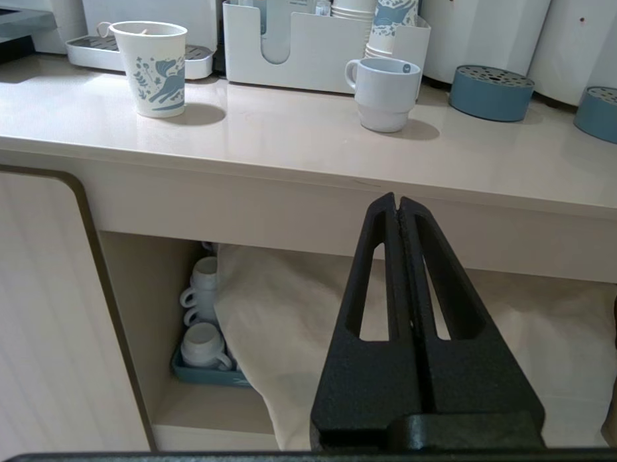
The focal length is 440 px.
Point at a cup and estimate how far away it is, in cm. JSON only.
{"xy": [387, 79], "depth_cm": 48.9}
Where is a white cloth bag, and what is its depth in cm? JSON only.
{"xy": [281, 287], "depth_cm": 72.4}
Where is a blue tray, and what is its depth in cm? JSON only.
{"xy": [192, 374], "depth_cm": 75.1}
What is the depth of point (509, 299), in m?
0.713
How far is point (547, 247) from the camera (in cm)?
47.9
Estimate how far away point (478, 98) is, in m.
0.619
